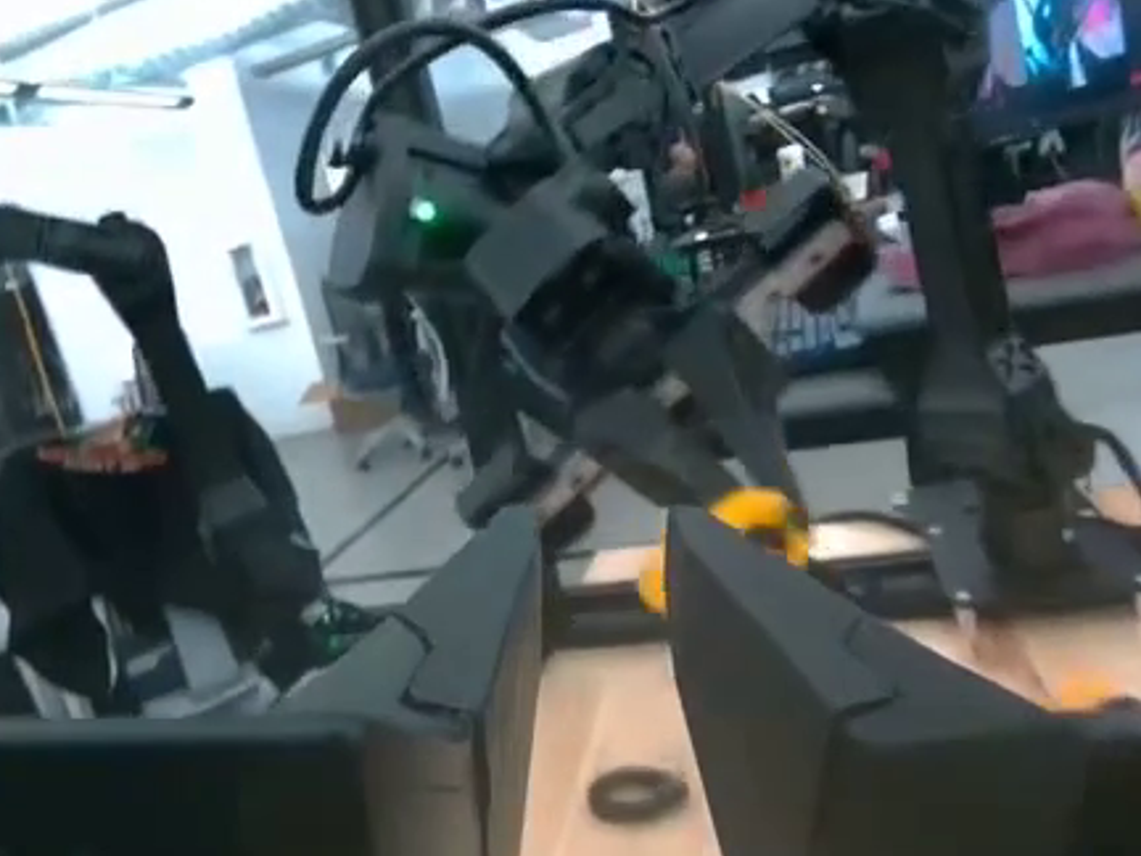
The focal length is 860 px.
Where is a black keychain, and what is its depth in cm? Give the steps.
Pixel: (632, 788)
Endpoints: (587, 795), (688, 795)
Apparent span = 688 - 587 = 101 px
Real span ≈ 5.9 cm
Depth = focal length × real span / apparent span = 860 × 5.9 / 101 = 50.2 cm
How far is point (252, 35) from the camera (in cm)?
477.4
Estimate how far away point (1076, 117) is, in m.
0.903
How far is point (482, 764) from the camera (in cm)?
6.0
